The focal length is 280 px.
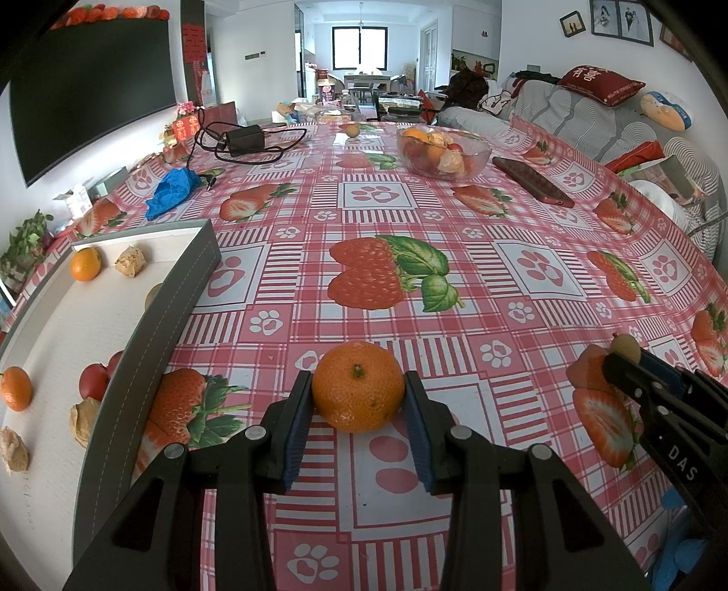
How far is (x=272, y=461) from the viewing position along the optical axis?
6.7cm

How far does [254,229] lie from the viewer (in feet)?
0.737

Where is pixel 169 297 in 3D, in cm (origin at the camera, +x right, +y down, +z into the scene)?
(-10.6, -0.7, 13.4)

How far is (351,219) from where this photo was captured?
23.3 centimetres

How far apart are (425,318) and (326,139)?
44.3 centimetres

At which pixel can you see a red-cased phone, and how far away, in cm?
[532,181], 32.1 cm

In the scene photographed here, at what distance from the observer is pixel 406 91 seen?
4.325 metres

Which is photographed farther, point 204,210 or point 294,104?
point 294,104

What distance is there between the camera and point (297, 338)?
0.147 metres

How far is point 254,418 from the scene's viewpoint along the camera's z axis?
11.6cm

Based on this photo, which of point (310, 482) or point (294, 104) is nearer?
point (310, 482)

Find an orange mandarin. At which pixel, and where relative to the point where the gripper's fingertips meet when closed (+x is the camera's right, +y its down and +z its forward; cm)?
(357, 387), offset (0.1, -0.8, -3.4)

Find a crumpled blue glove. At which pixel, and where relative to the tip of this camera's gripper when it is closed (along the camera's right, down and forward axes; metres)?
[170, 191], offset (-0.254, -0.196, 0.163)

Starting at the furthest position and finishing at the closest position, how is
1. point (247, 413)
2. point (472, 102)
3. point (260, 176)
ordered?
point (472, 102)
point (260, 176)
point (247, 413)

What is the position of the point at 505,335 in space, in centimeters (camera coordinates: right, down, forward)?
(8.7, 1.5, 14.7)

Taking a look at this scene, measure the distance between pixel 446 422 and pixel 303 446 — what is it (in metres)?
0.049

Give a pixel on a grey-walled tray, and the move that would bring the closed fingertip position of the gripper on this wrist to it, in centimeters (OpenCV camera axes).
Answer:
[150, 345], offset (-10.7, -1.6, -1.4)

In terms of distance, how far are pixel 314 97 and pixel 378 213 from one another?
1.257 meters

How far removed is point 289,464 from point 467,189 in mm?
327

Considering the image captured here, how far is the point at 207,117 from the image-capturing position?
1.752 meters

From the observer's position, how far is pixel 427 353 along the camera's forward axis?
0.460 feet
